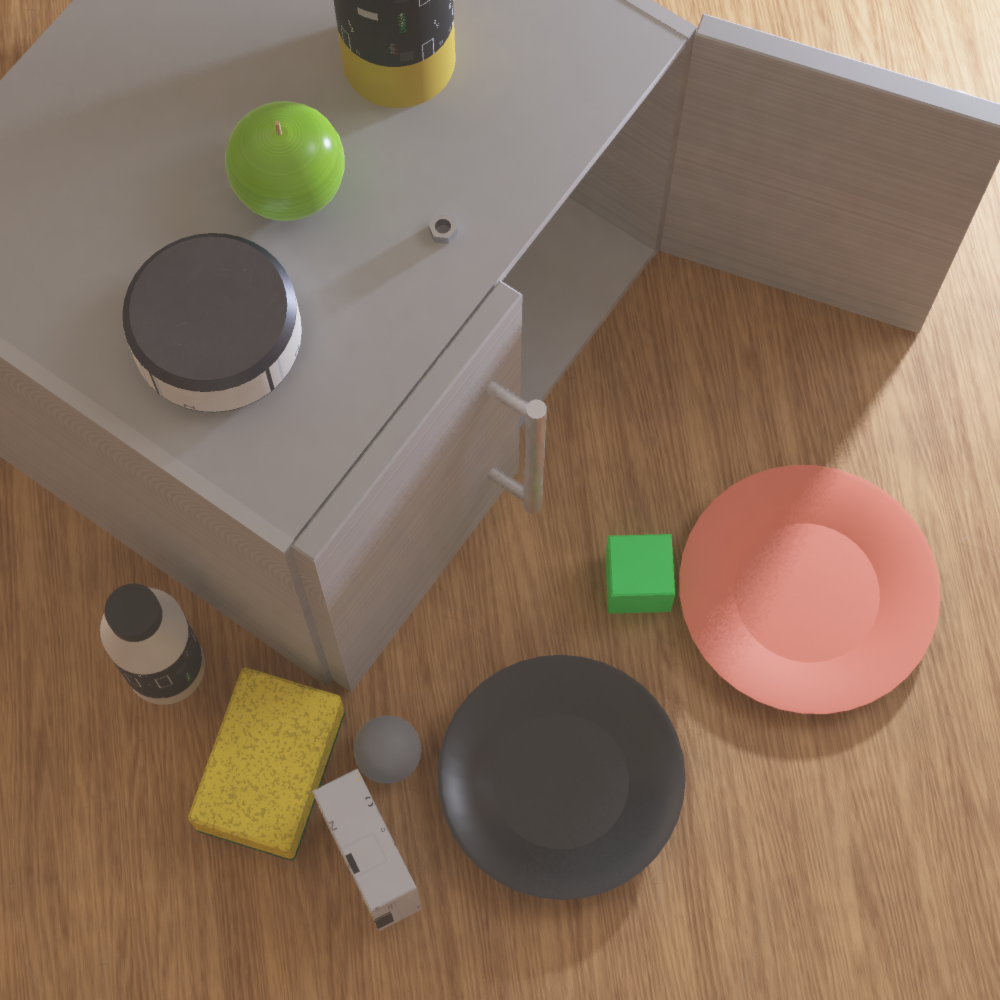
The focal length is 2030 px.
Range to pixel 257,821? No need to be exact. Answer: 116 centimetres.
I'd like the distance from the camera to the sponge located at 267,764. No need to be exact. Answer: 117 centimetres.
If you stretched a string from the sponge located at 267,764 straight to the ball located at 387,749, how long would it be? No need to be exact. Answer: 7 centimetres.
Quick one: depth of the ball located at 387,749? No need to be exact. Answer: 117 centimetres.
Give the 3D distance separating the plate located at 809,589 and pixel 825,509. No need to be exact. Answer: 5 centimetres.
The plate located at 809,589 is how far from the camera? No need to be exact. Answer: 124 centimetres.
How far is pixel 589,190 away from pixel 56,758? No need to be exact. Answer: 49 centimetres.
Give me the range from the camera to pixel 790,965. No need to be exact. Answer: 117 centimetres.
